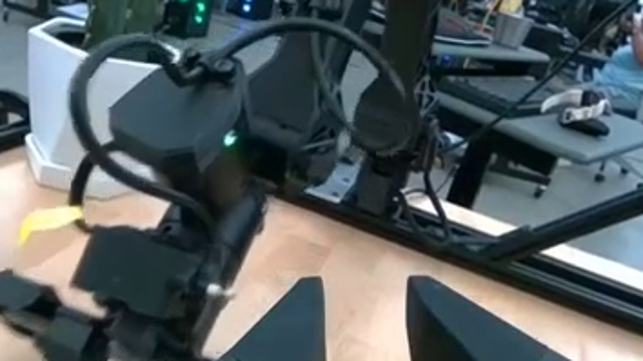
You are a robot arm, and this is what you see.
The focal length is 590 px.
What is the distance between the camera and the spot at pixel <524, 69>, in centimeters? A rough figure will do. About 139 centimeters
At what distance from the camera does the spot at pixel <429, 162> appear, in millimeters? About 625 millimeters
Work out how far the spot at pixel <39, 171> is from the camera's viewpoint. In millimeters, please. About 547 millimeters
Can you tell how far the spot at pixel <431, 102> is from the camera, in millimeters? About 600 millimeters
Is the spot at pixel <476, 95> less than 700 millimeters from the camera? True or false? False
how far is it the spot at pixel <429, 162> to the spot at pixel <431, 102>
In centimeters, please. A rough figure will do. About 6 centimeters
